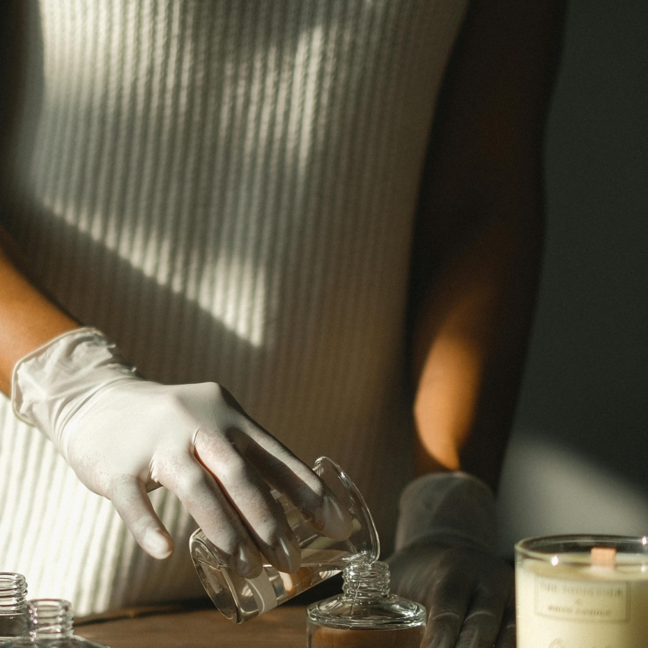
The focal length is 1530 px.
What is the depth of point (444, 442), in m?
1.052
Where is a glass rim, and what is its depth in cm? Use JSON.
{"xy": [600, 541], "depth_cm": 71.0}
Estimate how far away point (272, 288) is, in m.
1.064
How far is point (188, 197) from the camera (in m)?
1.050
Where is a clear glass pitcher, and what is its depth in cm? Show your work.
Location: (310, 548)
Edge pixels: (211, 598), (367, 509)
Apparent size = √((367 − 211)² + (598 − 509)²) = 180 px
True size ≈ 8.8 cm
Distance = focal length × true size ÷ apparent size = 1530 × 8.8 ÷ 180 = 74.8 cm
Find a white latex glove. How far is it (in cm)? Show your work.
Location: (169, 451)
Edge pixels: (17, 363), (338, 531)
Apparent size = √((338 − 17)² + (531 − 363)²) = 362 px
True size ≈ 18.6 cm
Distance = focal length × true size ÷ apparent size = 1530 × 18.6 ÷ 362 = 78.6 cm
